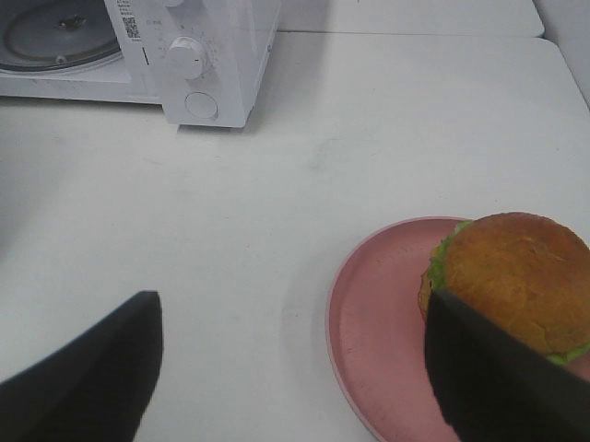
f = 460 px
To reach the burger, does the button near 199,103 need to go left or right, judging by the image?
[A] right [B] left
A
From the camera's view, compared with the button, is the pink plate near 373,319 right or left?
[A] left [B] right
B
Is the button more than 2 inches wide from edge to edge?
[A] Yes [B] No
B
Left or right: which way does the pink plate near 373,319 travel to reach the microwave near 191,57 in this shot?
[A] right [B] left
B
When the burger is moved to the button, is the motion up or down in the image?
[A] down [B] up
B
